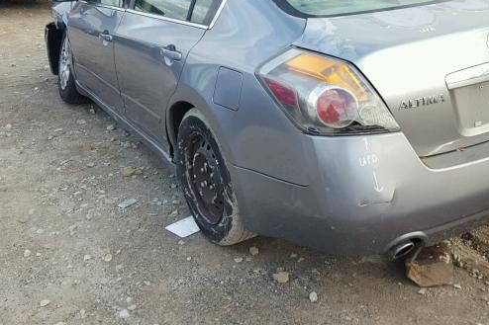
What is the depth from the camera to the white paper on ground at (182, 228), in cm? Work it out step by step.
Edge pixels: (167, 230), (194, 219)
Physical span across the view: about 15.2 cm
Span in pixels = sqrt((194 - 167)^2 + (230 - 219)^2) = 29 px
Focal length: about 610 px
Depth = focal length * physical span / span in pixels = 610 * 15.2 / 29 = 319.7 cm
